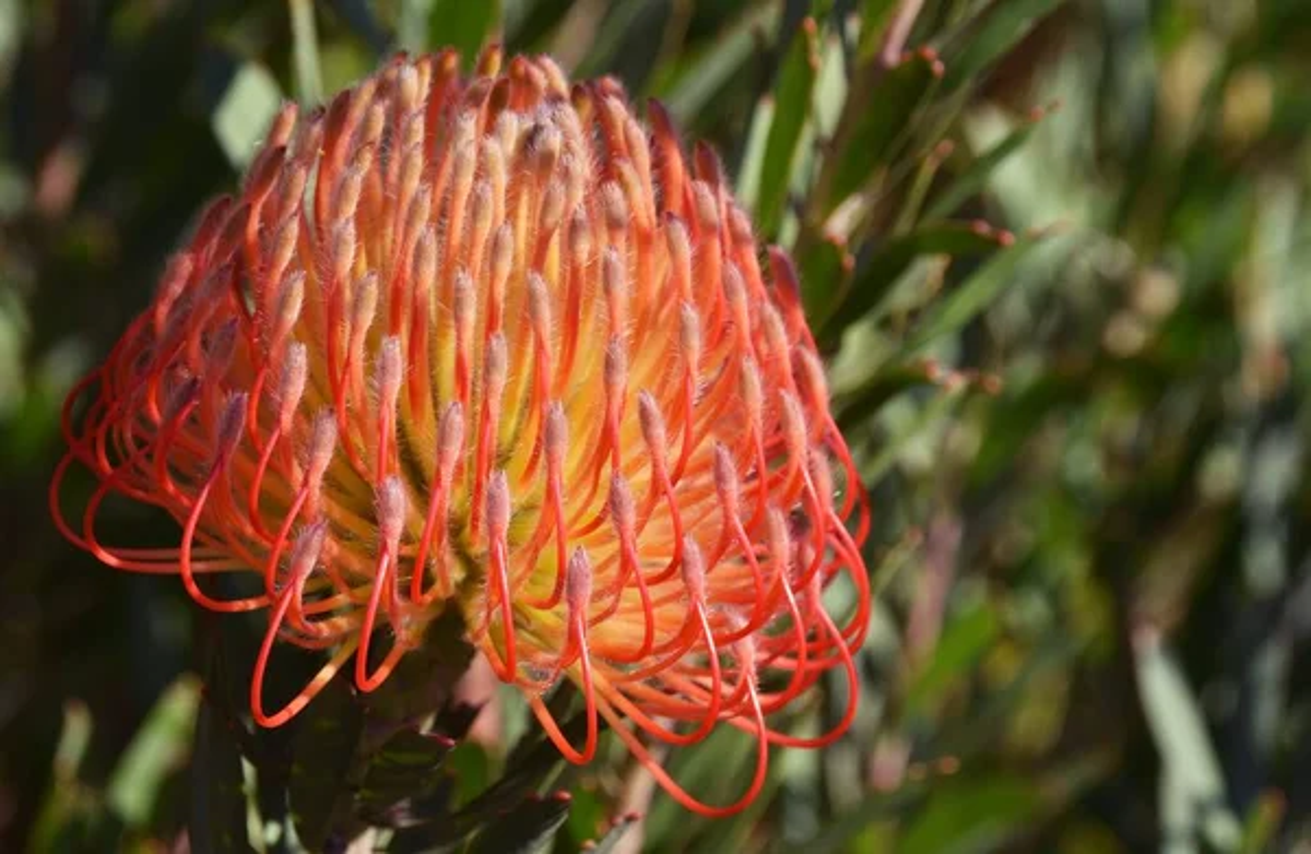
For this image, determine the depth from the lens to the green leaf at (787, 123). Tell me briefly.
397 mm from the camera.
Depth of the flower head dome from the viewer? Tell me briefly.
That's 328 mm.
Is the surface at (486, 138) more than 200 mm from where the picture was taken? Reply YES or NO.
YES
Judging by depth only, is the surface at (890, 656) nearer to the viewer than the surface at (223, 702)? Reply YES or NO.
NO
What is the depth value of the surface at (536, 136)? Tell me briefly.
The depth is 346 mm.
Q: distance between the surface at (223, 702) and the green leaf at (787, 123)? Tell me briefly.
Around 117 mm.
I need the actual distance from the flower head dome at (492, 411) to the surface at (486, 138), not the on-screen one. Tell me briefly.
approx 38 mm
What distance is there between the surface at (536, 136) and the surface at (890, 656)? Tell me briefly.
Around 199 mm.
